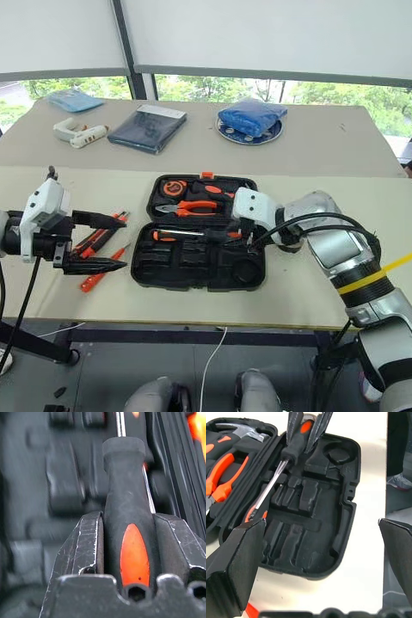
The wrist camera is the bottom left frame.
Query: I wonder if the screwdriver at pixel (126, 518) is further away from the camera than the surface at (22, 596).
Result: No
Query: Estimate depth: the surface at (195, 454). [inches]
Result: 6.0 inches
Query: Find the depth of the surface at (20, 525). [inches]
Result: 5.5 inches
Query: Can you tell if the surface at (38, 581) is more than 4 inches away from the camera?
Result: Yes
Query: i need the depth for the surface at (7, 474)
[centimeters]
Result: 15.1 centimeters
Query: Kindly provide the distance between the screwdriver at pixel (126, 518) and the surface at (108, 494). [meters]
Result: 0.018 meters
